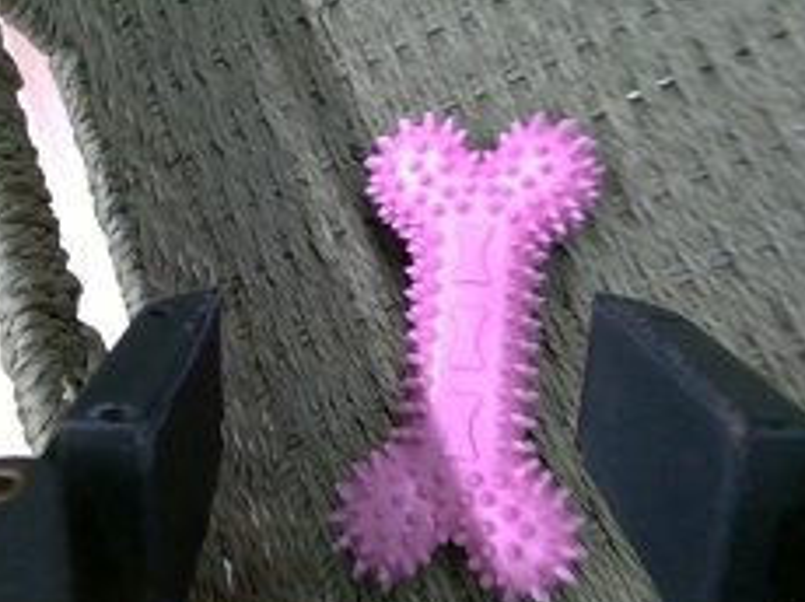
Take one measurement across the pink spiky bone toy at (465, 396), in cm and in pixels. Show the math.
True size ≈ 9.4 cm
Edge pixels: (459, 548), (477, 153)
Apparent size = sqrt((477 - 459)^2 + (548 - 153)^2) = 395 px
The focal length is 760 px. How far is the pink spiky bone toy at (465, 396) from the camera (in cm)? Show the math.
Depth = focal length * true size / apparent size = 760 * 9.4 / 395 = 18.1 cm
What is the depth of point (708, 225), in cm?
19.8
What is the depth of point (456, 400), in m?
0.176
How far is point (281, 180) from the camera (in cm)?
23.0
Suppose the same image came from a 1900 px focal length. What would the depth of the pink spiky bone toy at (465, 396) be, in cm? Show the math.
Depth = focal length * true size / apparent size = 1900 * 9.4 / 395 = 45.2 cm
